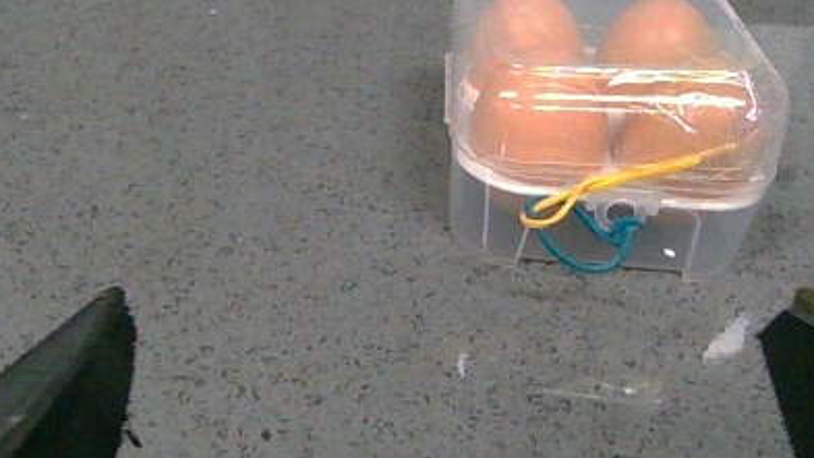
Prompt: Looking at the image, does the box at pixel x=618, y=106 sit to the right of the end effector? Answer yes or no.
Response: yes

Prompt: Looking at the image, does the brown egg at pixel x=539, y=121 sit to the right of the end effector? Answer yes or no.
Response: yes

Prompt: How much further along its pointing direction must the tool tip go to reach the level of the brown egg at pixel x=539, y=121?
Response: 13.1 centimetres

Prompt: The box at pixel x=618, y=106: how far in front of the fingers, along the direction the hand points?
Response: 13.8 centimetres

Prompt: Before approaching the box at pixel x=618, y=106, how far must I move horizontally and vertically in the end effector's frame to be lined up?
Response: right: 6.3 centimetres / down: 4.2 centimetres

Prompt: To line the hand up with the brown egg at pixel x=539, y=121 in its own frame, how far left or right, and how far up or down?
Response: right: 3.8 centimetres / down: 4.3 centimetres

